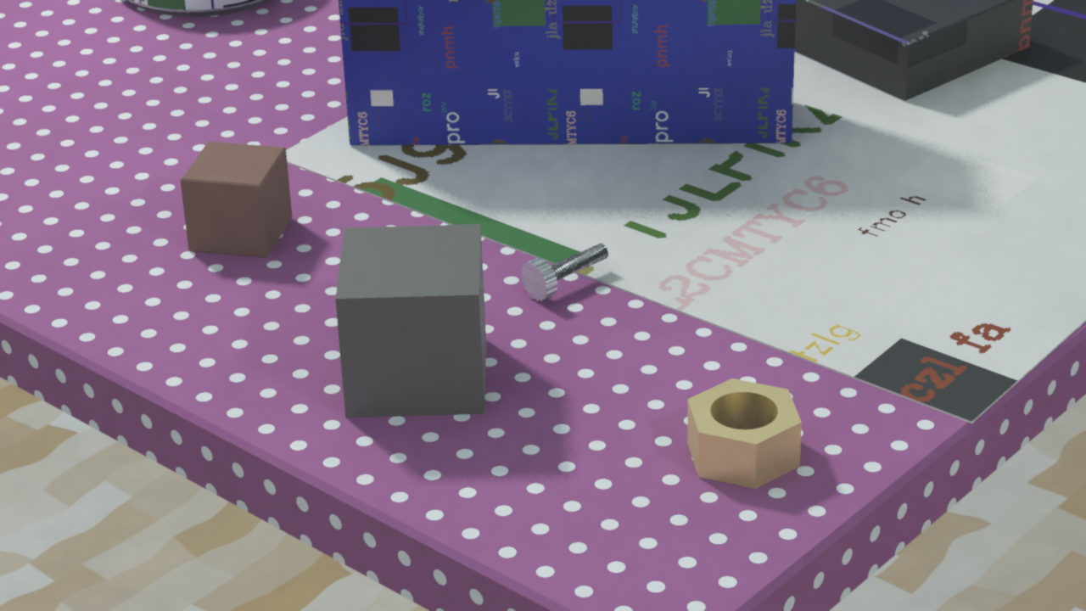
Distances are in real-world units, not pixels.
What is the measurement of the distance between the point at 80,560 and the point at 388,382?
4.558ft

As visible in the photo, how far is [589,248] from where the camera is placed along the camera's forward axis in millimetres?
850

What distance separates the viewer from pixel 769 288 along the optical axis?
0.841m

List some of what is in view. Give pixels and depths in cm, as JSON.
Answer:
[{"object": "bolt", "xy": [548, 274], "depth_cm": 83.1}, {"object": "block", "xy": [411, 321], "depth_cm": 76.2}]

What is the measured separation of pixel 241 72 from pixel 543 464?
1.027 feet

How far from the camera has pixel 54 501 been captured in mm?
2178

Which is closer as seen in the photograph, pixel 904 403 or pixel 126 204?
pixel 904 403

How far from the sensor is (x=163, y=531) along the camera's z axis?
213.6 centimetres

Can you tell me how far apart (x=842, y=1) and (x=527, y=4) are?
0.149 m

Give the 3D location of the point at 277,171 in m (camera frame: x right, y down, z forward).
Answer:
(-0.096, -0.048, 0.873)

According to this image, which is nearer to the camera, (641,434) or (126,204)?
(641,434)

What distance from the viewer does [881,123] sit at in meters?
0.946

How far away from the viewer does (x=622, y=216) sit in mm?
888

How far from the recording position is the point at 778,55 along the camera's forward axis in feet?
2.996

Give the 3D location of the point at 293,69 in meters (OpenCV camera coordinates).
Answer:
(-0.104, -0.098, 1.004)

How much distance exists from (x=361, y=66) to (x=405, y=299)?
18.9 centimetres

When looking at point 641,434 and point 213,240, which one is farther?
point 213,240

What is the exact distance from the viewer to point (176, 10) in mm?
1046
